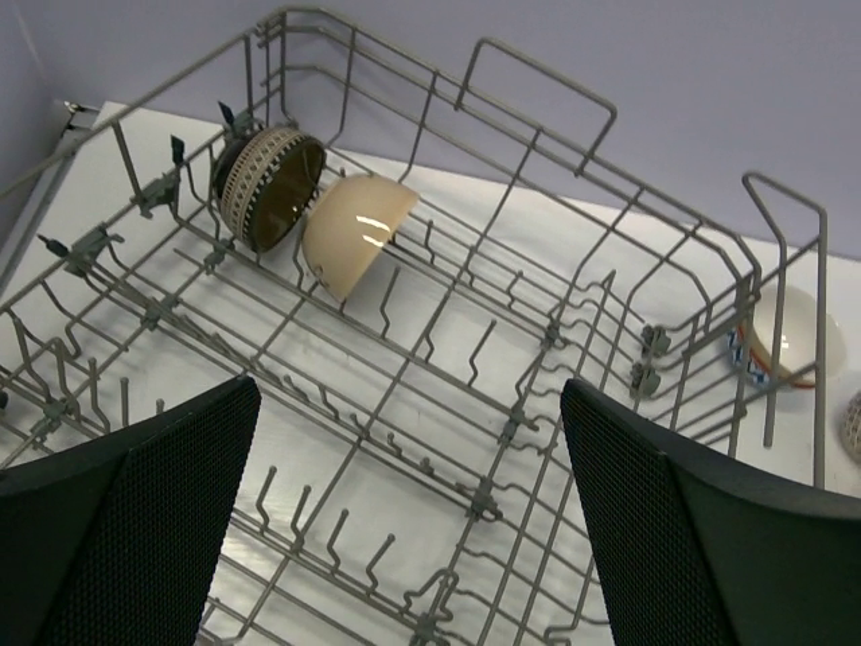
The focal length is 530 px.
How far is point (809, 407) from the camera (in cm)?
59.9
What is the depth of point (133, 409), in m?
0.407
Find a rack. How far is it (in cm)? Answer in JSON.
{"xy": [420, 386], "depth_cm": 46.9}
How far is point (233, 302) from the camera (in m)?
0.465
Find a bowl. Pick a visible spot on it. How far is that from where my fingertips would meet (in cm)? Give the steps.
Where the fingertips would meet: at (407, 389), depth ≈ 14.9 cm
Bowl: at (359, 211), depth ≈ 40.6 cm
Ahead = object depth − fingertip depth = 40.6 − 14.9 = 25.7 cm
Right of the fingertips ≈ -4.7 cm
Down from the fingertips ≈ -10.6 cm
Total distance = √(ahead² + right² + down²) = √(25.7² + (-4.7)² + (-10.6)²) = 28.2 cm
